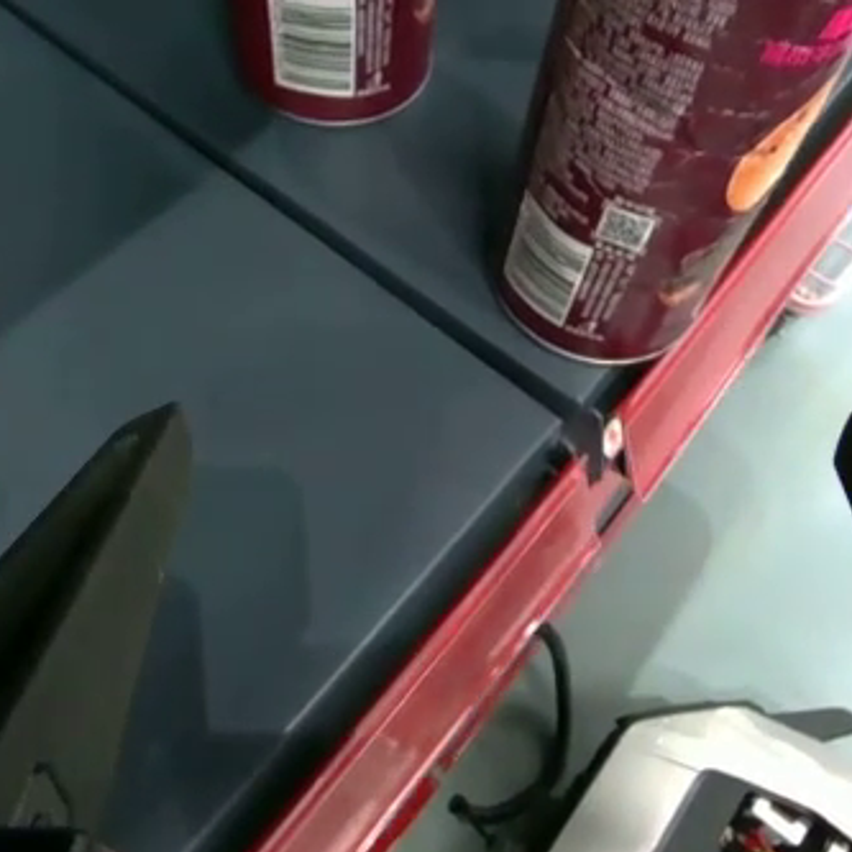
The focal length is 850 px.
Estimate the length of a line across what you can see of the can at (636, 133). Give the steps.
Real size ≈ 6.1 cm
Endpoints: (539, 82), (763, 200)
Size in the image = sqrt((763 - 539)^2 + (200 - 82)^2) = 253 px
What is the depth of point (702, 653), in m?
1.178
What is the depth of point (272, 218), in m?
0.262
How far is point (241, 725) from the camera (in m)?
0.199
